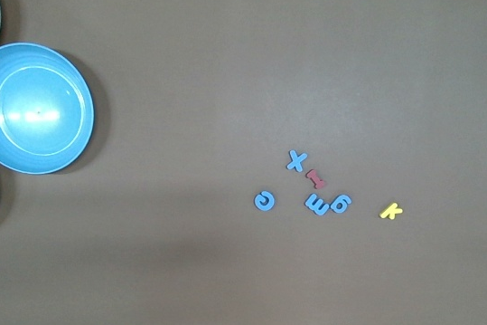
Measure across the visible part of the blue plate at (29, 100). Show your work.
Physical span: about 19.6 cm
Edges: (29, 43), (29, 173)
Span in the image = 173 - 43 = 130 px
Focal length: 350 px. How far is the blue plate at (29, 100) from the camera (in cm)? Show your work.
Depth = focal length * physical span / span in the image = 350 * 19.6 / 130 = 52.8 cm
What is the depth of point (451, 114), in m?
0.562
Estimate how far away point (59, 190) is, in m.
0.585
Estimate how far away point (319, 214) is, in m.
0.591
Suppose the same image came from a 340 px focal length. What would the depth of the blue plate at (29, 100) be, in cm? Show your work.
Depth = focal length * physical span / span in the image = 340 * 19.6 / 130 = 51.3 cm
